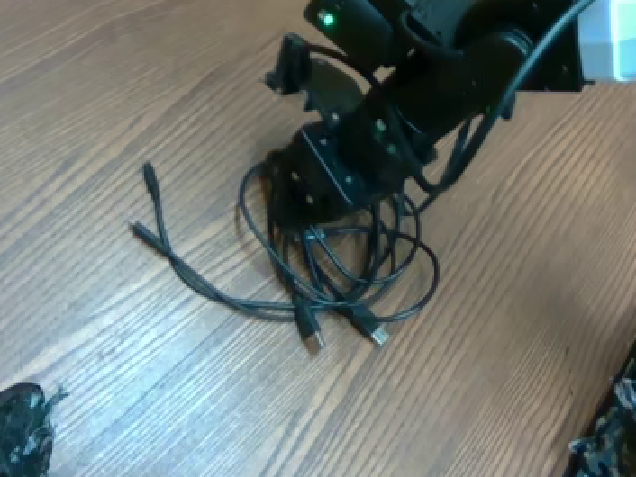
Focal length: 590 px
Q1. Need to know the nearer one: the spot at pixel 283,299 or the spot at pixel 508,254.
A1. the spot at pixel 283,299

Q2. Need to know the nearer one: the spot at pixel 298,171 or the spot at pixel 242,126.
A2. the spot at pixel 298,171

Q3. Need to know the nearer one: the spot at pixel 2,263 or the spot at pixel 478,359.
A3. the spot at pixel 2,263

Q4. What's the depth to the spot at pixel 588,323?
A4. ~22.5 in

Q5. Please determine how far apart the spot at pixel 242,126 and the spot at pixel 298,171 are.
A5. ~5.6 in

